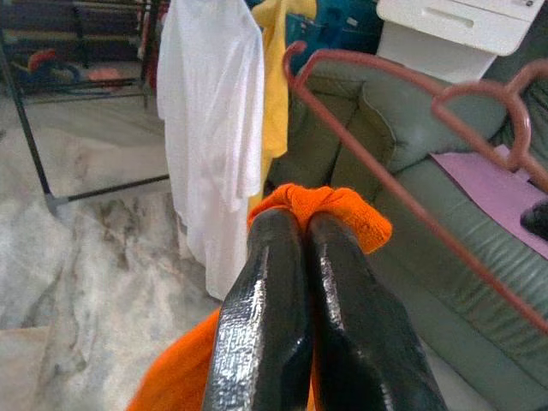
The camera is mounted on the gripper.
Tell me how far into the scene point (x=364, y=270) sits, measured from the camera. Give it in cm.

That's 6.9 cm.

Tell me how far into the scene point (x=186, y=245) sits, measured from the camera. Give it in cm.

That's 101.2 cm.

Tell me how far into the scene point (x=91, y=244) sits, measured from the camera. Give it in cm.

That's 95.1 cm.

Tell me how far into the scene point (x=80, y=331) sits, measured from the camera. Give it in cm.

That's 77.5 cm.

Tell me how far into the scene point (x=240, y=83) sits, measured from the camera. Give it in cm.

That's 51.8 cm.

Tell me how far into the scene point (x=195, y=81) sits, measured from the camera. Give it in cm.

That's 61.9 cm.

